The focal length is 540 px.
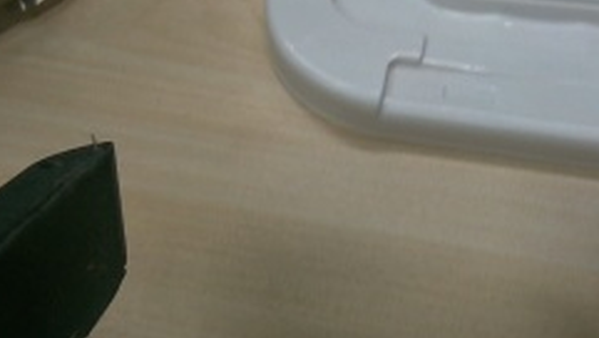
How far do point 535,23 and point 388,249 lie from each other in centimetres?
7.0

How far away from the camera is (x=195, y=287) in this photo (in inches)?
4.89

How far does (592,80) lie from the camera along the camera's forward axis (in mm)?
121

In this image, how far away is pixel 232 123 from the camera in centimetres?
14.1

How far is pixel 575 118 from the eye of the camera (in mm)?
116

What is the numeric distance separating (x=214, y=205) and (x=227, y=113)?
2.5 cm

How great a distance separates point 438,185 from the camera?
125mm

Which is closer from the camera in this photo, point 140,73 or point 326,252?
point 326,252

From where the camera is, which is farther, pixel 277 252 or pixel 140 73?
pixel 140 73

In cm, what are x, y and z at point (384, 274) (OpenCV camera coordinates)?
(1.9, 2.3, 11.8)

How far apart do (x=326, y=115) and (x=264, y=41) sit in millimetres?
32

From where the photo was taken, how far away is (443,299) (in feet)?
0.373

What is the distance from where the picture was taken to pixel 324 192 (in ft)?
0.422

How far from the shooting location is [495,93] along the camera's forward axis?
122 millimetres

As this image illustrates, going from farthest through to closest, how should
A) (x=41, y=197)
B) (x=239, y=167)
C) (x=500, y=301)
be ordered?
(x=239, y=167) > (x=500, y=301) > (x=41, y=197)

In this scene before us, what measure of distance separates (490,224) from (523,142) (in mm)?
20

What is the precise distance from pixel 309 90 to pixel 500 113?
4.6cm

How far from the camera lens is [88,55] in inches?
6.25

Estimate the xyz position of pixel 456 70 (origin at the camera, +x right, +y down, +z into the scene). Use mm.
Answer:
(38, -24, 126)

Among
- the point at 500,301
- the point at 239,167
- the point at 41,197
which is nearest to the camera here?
the point at 41,197

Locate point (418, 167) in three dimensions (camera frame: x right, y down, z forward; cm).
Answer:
(2.8, 0.0, 12.7)

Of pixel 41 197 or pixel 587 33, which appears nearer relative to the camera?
pixel 41 197

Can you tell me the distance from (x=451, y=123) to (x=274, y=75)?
50mm
